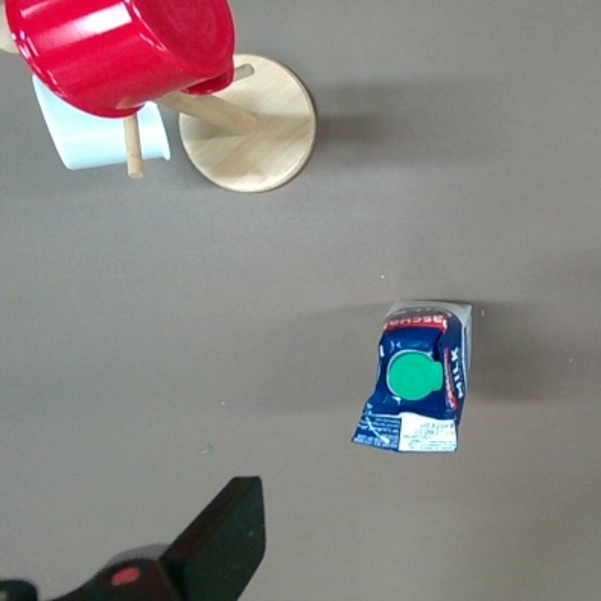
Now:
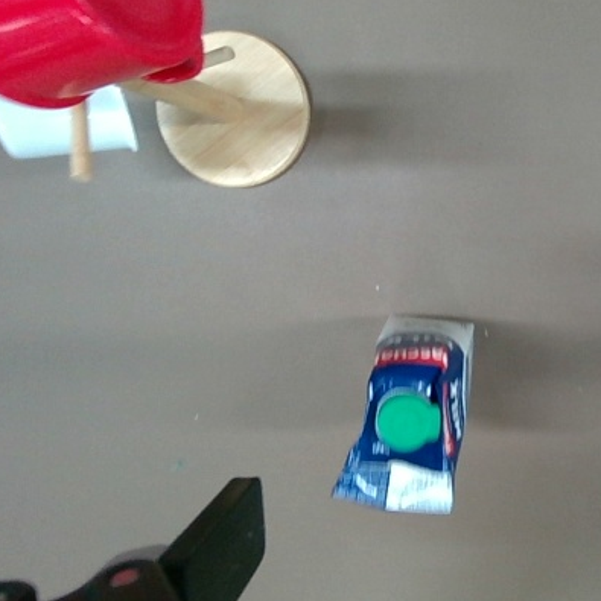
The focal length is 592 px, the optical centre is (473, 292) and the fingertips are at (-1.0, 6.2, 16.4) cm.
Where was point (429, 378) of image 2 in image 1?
[432, 339]
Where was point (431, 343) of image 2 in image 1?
[432, 312]
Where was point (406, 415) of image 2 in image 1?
[413, 370]
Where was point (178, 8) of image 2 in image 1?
[216, 31]
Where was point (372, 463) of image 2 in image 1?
[384, 416]
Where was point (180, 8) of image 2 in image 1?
[217, 31]
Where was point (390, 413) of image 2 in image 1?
[399, 368]
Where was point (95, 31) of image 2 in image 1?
[157, 51]
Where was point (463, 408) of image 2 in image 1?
[463, 374]
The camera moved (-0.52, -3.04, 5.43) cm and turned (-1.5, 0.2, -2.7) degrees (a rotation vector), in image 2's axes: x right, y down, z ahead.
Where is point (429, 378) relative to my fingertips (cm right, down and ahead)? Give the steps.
Match in image 1: (432, 339)
Lens distortion: small
Without the rotation = (432, 339) rotated by (1.5, -0.2, 2.7) degrees = (428, 321)
Parallax in y = 321 - 378 = -57 px
Pixels from centre = 321 - 292 = 29 px
Depth = (focal length * move down - pixels from centre * move ahead) / parallax = (592 * (-3.04) - 29 * 5.43) / (-57) = (-1799.68 - 157.47) / (-57) = -1957.15 / (-57) = 34.3 cm
Right of the camera = (x - centre x) * depth / focal length = (429 - 473) * 34.3 / 592 = -2.5 cm
Down from the camera = (y - centre y) * depth / focal length = (378 - 292) * 34.3 / 592 = 5.0 cm
From the fingertips = (right, down, depth) - fingertips = (-2.5, 5.0, 34.3) - (-1.0, 6.2, 16.4) = (-1.5, -1.2, 17.9) cm
Is that point where the fingertips would close? no
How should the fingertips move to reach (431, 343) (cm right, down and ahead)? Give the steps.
Match in image 1: (432, 312)
Lens distortion: small
Without the rotation = (432, 312) rotated by (1.5, -0.2, 2.7) degrees = (429, 295)
Parallax in y = 295 - 343 = -48 px
Pixels from centre = 295 - 292 = 3 px
Depth = (focal length * move down - pixels from centre * move ahead) / parallax = (592 * (-3.04) - 3 * 5.43) / (-48) = (-1799.68 - 16.29) / (-48) = -1815.97 / (-48) = 37.8 cm
Right of the camera = (x - centre x) * depth / focal length = (431 - 473) * 37.8 / 592 = -2.7 cm
Down from the camera = (y - centre y) * depth / focal length = (343 - 292) * 37.8 / 592 = 3.3 cm
From the fingertips = (right, down, depth) - fingertips = (-2.7, 3.3, 37.8) - (-1.0, 6.2, 16.4) = (-1.7, -2.9, 21.4) cm
Is that point where the fingertips would close? no
